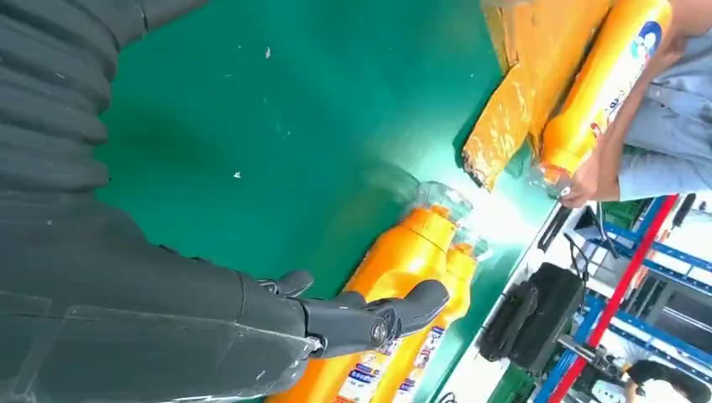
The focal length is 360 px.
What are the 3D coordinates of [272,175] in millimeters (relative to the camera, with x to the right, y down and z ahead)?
(-61, -21, 265)

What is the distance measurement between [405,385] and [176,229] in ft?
1.04

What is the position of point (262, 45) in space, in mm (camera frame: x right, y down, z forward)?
(-58, -98, 223)

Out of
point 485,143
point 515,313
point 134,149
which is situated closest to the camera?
point 134,149

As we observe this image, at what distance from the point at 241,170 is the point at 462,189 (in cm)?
31.7

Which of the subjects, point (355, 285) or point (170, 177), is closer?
point (170, 177)

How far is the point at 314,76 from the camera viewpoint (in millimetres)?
256

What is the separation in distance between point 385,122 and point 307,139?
0.280 ft

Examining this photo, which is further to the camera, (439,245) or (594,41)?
(594,41)

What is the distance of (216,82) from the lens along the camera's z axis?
212mm

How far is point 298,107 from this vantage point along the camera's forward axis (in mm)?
257

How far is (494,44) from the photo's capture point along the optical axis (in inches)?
15.68

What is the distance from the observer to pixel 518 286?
34.24 inches

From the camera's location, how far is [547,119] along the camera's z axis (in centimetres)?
57.8

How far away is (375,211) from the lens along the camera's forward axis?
36.7 centimetres

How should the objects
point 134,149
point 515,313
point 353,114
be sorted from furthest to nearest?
point 515,313, point 353,114, point 134,149

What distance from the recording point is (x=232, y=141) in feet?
0.77

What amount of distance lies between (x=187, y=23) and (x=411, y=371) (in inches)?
15.59

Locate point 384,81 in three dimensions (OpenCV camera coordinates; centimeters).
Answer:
(2.3, -10.4, 30.5)

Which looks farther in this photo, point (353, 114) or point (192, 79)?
point (353, 114)

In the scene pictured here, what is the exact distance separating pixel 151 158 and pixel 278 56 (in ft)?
0.33

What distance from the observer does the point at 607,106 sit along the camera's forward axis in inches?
21.03

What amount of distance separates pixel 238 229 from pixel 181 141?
0.252 ft
